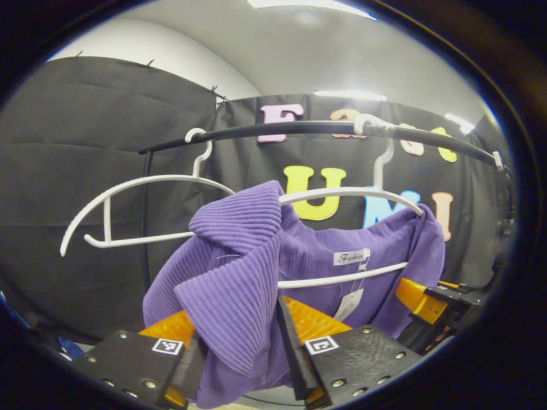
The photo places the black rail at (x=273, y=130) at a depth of 23 centimeters.
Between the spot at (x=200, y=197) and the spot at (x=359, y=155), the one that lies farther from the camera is the spot at (x=200, y=197).
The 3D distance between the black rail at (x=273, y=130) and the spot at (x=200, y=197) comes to 100 centimeters.
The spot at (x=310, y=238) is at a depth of 21 centimeters.
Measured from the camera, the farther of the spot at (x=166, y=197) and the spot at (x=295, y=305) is the spot at (x=166, y=197).
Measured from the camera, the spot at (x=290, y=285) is 17 centimeters away.
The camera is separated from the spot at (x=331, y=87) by 262 centimeters.
